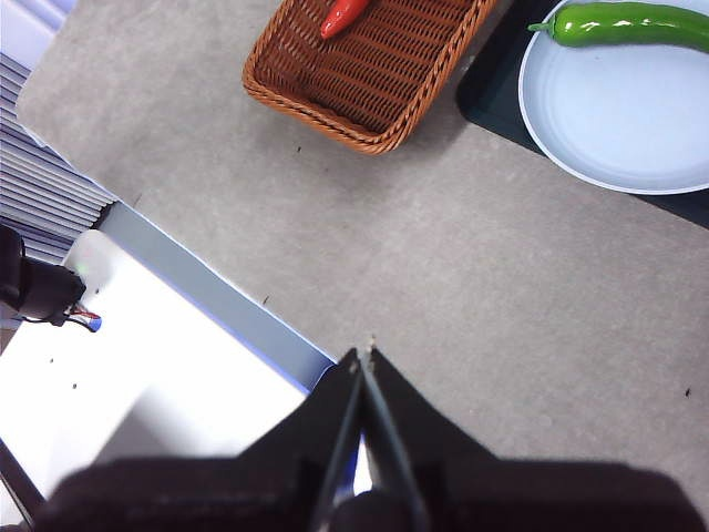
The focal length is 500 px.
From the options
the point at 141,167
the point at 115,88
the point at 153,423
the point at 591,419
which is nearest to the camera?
the point at 591,419

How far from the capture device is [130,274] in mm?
545

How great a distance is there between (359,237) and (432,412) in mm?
369

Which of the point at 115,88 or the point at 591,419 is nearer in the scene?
the point at 591,419

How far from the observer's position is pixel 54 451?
51.7 centimetres

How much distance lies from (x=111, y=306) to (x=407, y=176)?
1.136 ft

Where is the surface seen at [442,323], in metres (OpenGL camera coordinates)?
(0.065, -0.048, -0.410)

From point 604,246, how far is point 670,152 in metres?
0.08

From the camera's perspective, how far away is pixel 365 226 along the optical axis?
0.46 meters

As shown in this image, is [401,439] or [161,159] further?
[161,159]

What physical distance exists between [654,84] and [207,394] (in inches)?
18.18

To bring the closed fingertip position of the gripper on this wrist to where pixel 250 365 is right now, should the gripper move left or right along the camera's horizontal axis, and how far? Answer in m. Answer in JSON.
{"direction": "left", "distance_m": 0.105}

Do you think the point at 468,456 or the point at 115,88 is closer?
the point at 468,456

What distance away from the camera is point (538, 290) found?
15.30 inches

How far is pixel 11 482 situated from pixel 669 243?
652 millimetres

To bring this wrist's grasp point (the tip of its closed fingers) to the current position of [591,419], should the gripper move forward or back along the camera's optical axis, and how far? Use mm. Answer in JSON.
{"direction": "forward", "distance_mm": 231}

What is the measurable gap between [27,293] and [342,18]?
407 millimetres

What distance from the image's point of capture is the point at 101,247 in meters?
0.57

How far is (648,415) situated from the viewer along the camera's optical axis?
342 millimetres

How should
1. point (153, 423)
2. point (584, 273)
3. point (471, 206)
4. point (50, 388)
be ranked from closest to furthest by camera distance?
point (584, 273)
point (471, 206)
point (153, 423)
point (50, 388)

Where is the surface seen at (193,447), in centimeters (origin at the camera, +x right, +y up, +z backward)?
(-15.6, -16.8, -46.1)

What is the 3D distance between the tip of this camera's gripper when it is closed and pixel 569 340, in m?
0.29

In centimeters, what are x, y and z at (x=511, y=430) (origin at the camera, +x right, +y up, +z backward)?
(10.9, -12.3, -37.1)

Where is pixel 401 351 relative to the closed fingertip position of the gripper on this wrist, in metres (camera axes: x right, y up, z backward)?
(0.031, -0.044, -0.294)

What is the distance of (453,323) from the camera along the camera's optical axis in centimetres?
40.7

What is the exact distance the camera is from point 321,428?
0.09 metres

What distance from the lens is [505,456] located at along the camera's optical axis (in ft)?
1.21
